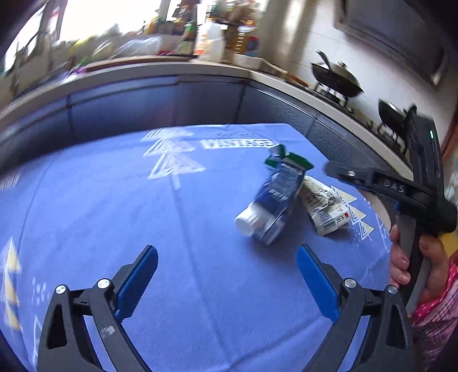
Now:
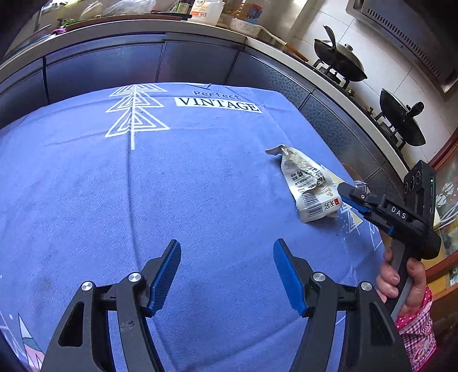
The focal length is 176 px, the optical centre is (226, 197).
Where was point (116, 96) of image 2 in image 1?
[149, 139]
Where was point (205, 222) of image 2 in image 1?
[245, 241]
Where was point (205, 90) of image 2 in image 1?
[225, 131]
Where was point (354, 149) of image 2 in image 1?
[361, 164]
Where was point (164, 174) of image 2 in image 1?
[207, 207]
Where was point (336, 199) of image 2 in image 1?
[346, 213]
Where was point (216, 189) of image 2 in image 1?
hidden
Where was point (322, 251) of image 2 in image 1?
[338, 257]
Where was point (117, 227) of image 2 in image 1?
[175, 249]
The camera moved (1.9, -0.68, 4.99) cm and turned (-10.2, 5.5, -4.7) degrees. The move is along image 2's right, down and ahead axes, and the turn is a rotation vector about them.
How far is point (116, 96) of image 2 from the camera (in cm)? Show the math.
In image 1: (149, 139)
Lens distortion: too large to triangulate
Estimated depth ≈ 21.8 cm
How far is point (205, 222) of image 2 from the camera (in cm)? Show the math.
In image 1: (245, 241)
Lens distortion: small
Corrected for the turn = (245, 241) rotated by (10.2, -5.5, 4.7) degrees = (225, 209)
Shift in x = 225 − 205 = 20 px
Pixels from centre = 225 − 226 = -1 px
Depth = (focal length × move right − pixels from centre × move ahead) / shift = (176 × 1.9 − (-1) × 4.99) / 20 = (334.4 − (-4.99)) / 20 = 339.39 / 20 = 17.0 cm
